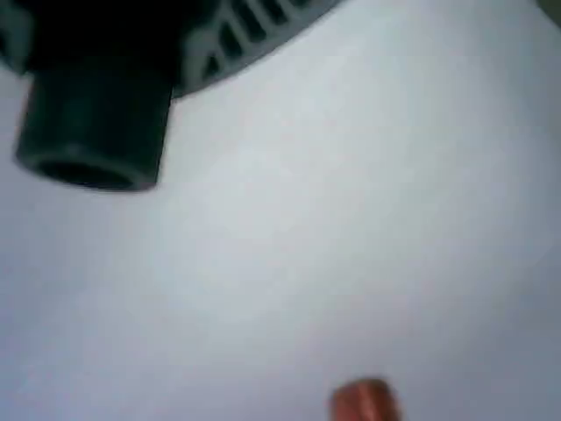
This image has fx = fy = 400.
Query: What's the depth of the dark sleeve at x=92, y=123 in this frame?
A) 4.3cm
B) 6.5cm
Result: B
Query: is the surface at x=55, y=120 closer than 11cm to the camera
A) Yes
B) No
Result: A
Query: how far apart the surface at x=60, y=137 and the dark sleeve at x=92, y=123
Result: 0.6cm
